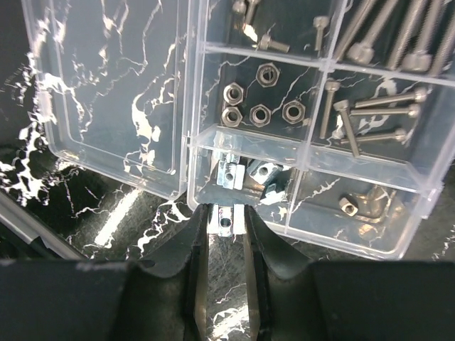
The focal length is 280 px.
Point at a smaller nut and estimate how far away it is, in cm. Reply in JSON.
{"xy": [348, 207], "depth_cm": 19.0}
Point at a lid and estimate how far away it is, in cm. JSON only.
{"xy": [108, 60], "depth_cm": 19.9}
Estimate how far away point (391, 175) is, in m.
0.15
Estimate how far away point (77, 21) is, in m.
0.19
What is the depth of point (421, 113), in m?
0.16
